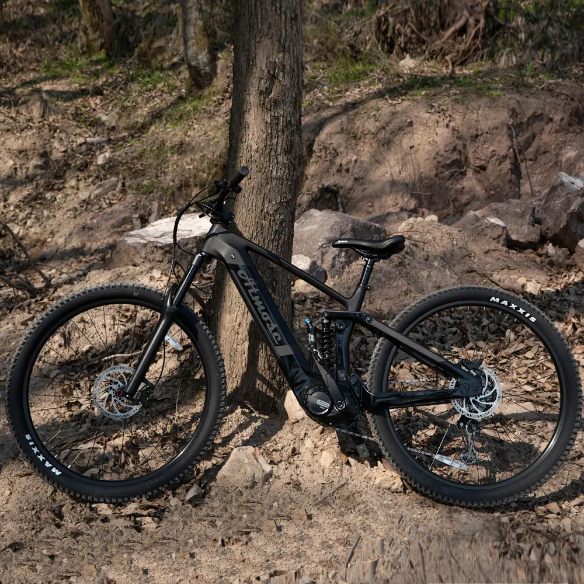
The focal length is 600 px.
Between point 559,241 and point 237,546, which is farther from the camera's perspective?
point 559,241

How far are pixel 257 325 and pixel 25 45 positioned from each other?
9.15m

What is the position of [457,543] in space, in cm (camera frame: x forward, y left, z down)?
(282, -78, 118)

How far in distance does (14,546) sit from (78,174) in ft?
17.9

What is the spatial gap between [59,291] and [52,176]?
287cm

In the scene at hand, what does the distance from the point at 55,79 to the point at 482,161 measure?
6.59 meters

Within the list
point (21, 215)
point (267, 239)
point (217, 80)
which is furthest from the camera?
point (217, 80)

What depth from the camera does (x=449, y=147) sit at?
22.5 feet

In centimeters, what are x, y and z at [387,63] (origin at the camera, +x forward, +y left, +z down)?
(826, -132, -316)

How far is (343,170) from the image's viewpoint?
696 cm

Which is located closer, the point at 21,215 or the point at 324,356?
the point at 324,356

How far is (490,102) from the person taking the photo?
23.1 feet

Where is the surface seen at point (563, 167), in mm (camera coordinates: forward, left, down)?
(6984, -3168, -1456)

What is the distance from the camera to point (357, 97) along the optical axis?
7.63 metres

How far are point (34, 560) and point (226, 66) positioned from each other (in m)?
7.15

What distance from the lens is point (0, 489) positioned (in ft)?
10.6

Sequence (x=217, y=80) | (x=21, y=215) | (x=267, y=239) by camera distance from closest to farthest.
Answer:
(x=267, y=239), (x=21, y=215), (x=217, y=80)

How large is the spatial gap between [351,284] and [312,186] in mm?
2258

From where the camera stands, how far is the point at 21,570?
2.71 meters

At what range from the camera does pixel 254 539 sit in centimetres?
292

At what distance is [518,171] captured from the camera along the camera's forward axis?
698 cm

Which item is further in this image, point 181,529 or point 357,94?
point 357,94

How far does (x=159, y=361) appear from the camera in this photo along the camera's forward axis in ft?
12.7
